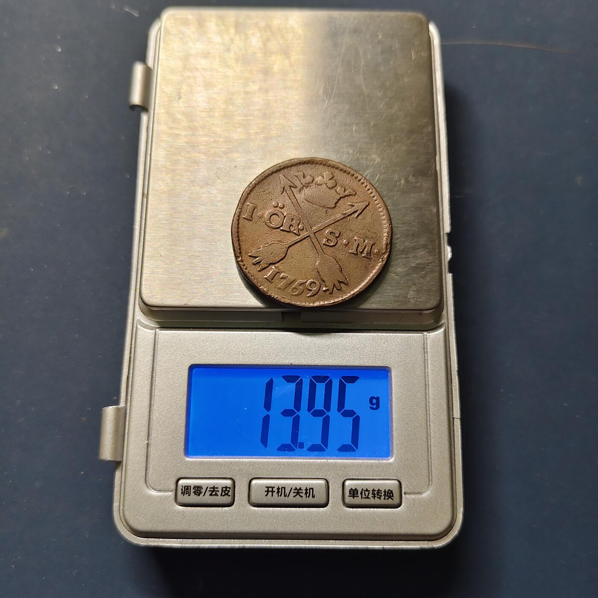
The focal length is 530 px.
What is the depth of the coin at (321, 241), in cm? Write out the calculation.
Opposite edges: (231, 232), (391, 232)
Physical size: about 3.1 cm
Apparent size = 391 - 231 = 160 px
Depth = focal length * physical size / apparent size = 530 * 3.1 / 160 = 10.3 cm
